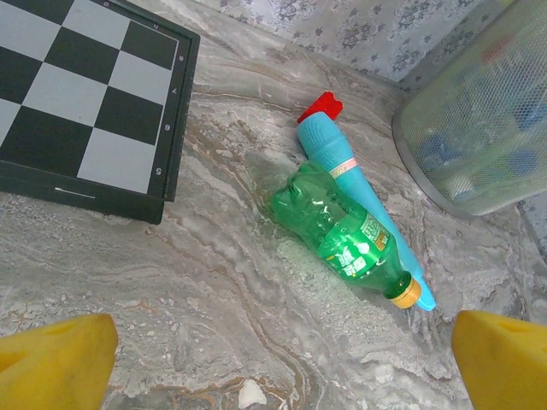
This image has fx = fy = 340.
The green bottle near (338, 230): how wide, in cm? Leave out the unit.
5.6
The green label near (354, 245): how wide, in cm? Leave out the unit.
5.5
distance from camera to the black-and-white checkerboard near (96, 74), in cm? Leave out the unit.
23.6
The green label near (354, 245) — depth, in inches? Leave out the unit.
10.9
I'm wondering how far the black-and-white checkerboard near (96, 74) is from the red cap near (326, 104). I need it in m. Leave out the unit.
0.251
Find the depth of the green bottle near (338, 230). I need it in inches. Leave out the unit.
10.9
